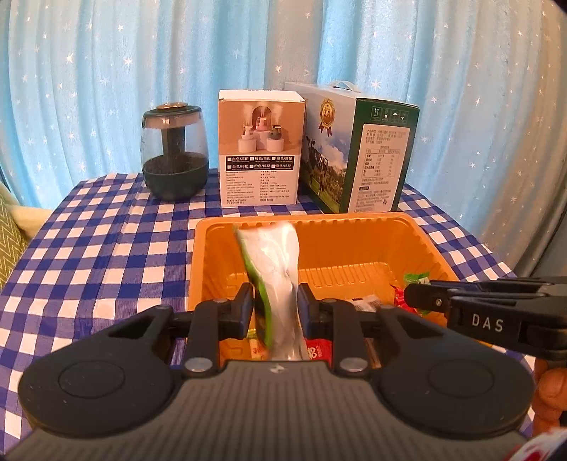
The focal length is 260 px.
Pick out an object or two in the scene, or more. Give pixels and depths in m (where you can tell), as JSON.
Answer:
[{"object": "orange tray", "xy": [407, 245], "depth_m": 0.312}, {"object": "dark glass humidifier", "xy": [174, 160]}, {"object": "white product box", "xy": [260, 149], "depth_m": 0.407}, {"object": "blue star-patterned curtain", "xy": [106, 71], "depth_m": 0.560}, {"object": "green carton", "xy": [358, 149], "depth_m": 0.352}]

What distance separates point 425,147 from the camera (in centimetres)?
69.5

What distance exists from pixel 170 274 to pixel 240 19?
0.668 metres

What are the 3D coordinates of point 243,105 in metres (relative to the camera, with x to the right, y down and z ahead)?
(-0.049, -0.177, 0.364)

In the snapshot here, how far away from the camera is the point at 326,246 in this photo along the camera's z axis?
0.321m

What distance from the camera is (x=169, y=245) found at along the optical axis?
35.4cm

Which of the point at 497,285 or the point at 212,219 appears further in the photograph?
the point at 212,219

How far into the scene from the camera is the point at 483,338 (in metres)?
0.091

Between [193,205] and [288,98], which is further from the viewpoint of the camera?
[193,205]

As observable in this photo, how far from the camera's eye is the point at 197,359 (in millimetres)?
61

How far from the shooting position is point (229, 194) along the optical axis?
1.448 ft

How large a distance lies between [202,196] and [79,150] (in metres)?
0.603

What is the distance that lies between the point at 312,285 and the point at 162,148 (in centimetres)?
33.2

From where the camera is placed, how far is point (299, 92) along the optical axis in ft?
1.501

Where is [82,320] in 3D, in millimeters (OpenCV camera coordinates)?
(-223, 109, 228)

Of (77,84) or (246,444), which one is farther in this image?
(77,84)

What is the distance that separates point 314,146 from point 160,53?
500 millimetres

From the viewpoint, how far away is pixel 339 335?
0.074 metres
